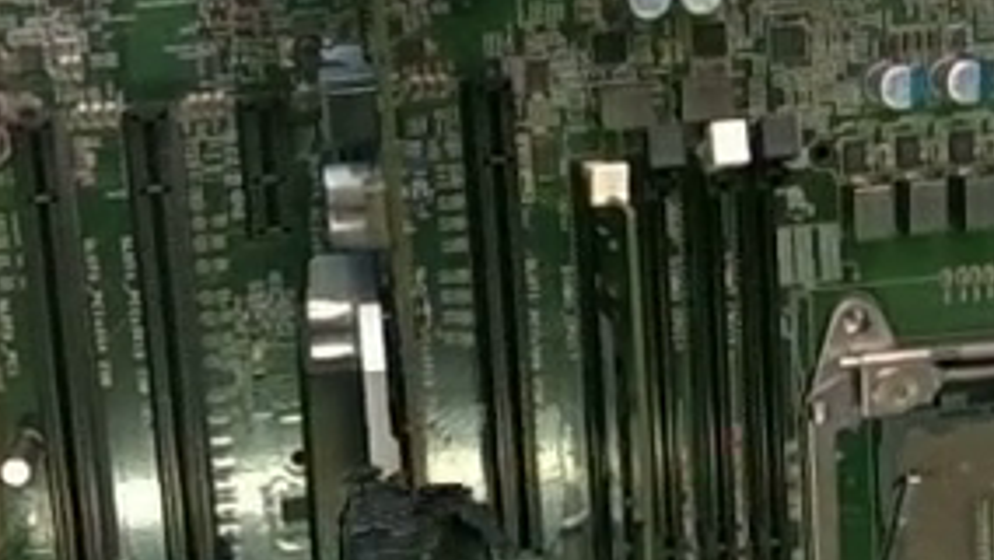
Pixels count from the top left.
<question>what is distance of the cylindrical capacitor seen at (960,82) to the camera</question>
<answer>Estimated at 9.9 inches.</answer>
